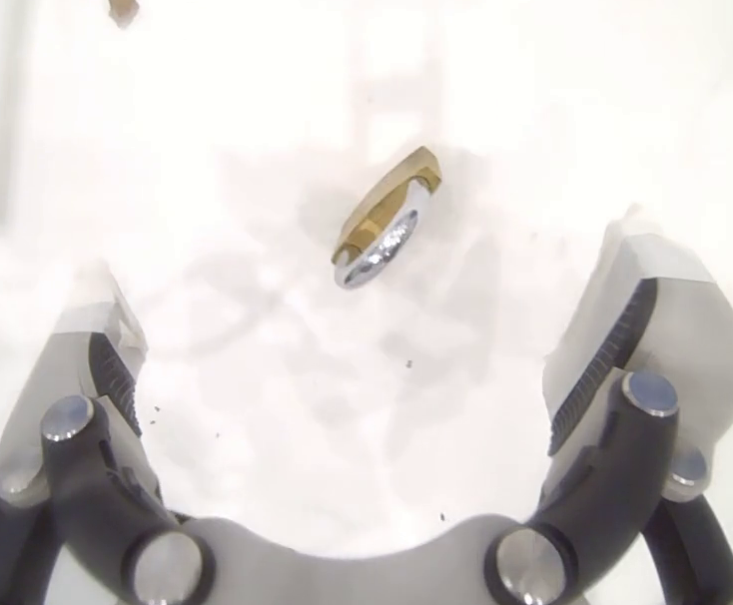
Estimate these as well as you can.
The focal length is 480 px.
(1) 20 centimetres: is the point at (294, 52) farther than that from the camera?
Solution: no
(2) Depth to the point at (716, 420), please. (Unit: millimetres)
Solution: approximately 84 millimetres
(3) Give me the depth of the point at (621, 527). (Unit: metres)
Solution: approximately 0.070 metres
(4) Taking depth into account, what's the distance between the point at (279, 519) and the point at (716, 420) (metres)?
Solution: approximately 0.235 metres
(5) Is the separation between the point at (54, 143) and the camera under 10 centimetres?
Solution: no
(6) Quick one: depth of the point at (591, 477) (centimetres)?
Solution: approximately 7.3 centimetres
